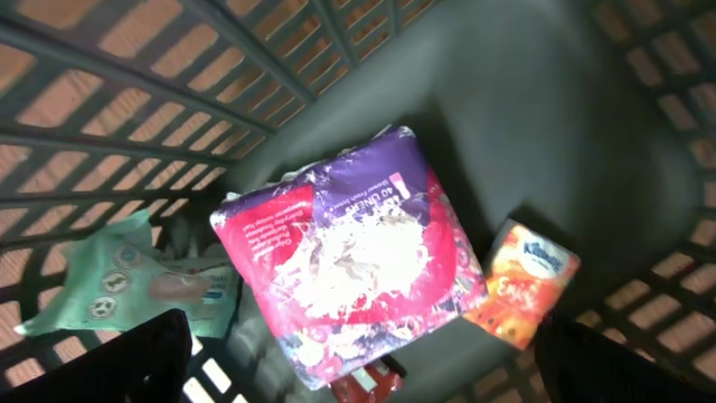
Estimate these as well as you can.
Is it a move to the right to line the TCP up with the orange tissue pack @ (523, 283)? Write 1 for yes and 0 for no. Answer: 1
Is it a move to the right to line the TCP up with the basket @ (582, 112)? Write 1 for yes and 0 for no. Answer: 1
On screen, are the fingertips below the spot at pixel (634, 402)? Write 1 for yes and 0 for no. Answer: 0.
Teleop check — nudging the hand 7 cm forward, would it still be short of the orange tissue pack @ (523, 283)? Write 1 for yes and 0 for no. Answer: 1
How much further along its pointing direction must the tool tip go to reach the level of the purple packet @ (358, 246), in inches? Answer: 4.2 in ahead.
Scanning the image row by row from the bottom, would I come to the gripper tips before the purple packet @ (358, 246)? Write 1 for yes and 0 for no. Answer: 1.
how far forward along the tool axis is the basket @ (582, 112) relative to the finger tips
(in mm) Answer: Roughly 176 mm ahead of the tips.
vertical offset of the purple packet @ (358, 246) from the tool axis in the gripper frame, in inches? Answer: Move 1.7 in down.
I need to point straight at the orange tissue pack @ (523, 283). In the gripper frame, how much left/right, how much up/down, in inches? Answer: Move 4.2 in right and 3.2 in down.
